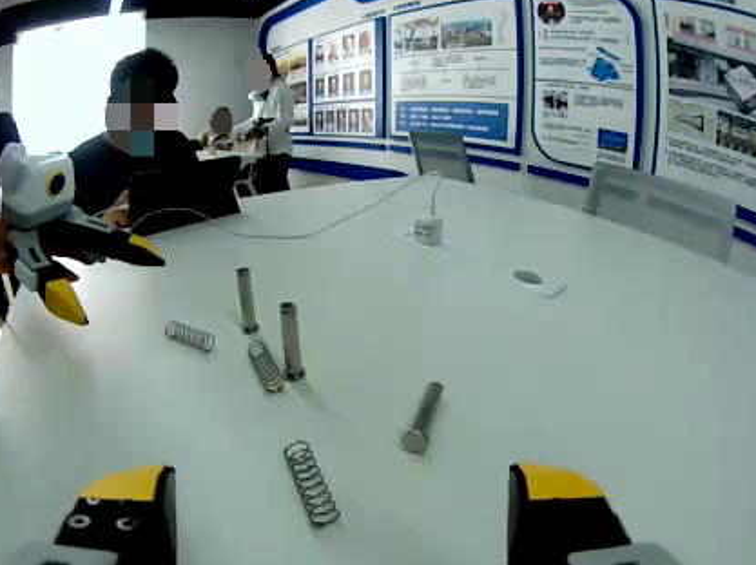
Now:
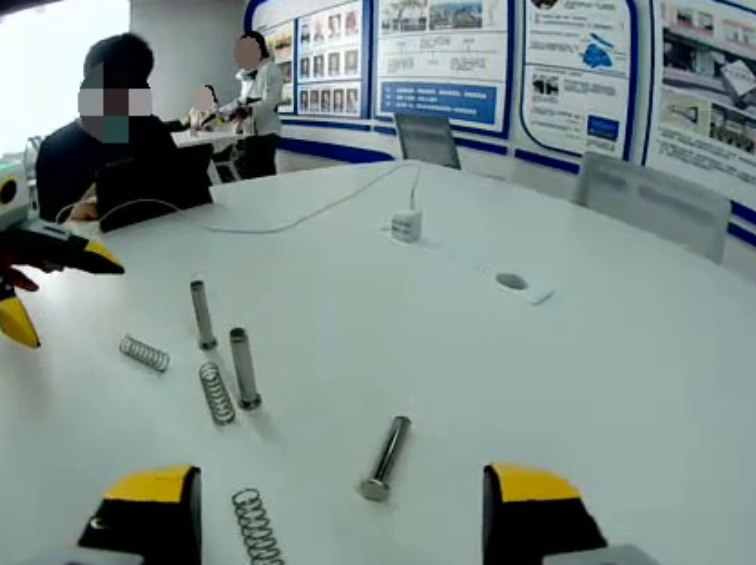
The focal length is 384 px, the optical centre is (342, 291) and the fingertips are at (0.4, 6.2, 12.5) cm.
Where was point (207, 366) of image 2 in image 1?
[254, 344]
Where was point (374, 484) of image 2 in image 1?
[414, 434]
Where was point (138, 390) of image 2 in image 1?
[184, 367]
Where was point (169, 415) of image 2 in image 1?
[216, 389]
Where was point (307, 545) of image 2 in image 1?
[353, 494]
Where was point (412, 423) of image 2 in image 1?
[443, 390]
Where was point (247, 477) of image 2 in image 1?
[296, 436]
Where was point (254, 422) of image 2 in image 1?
[299, 392]
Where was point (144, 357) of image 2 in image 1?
[189, 339]
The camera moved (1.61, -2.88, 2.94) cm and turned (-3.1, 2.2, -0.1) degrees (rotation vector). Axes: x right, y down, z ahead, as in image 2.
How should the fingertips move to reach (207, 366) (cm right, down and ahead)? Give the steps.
In image 1: (254, 344)
Lens distortion: too large to triangulate
Estimated depth ≈ 27.8 cm
Right of the camera ≈ -10.4 cm
Down from the camera ≈ 5.8 cm
Offset = (right, down, depth) - fingertips = (-10.4, 5.8, 27.8) - (0.4, 6.2, 12.5) = (-10.8, -0.4, 15.3) cm
Between the fingers? no
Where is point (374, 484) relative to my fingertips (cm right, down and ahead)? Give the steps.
In image 1: (414, 434)
Lens distortion: too large to triangulate
Estimated depth ≈ 18.0 cm
Right of the camera ≈ 1.6 cm
Down from the camera ≈ 10.0 cm
Offset = (right, down, depth) - fingertips = (1.6, 10.0, 18.0) - (0.4, 6.2, 12.5) = (1.2, 3.8, 5.5) cm
Between the fingers? no
